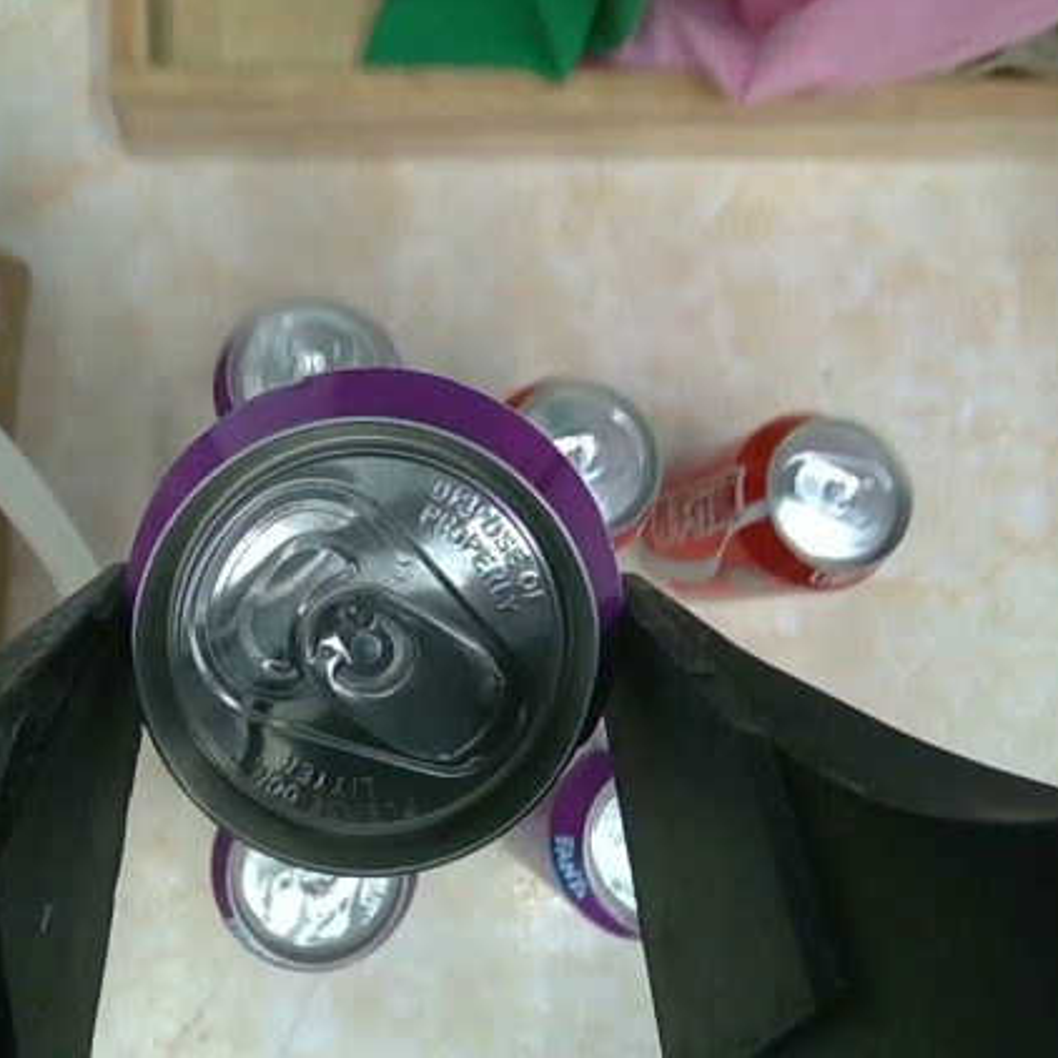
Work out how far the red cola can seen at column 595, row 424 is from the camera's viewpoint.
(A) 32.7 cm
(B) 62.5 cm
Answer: A
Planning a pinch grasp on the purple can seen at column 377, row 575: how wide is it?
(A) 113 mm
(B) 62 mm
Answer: B
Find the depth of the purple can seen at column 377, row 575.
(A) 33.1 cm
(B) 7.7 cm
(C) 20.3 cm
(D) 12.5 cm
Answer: D
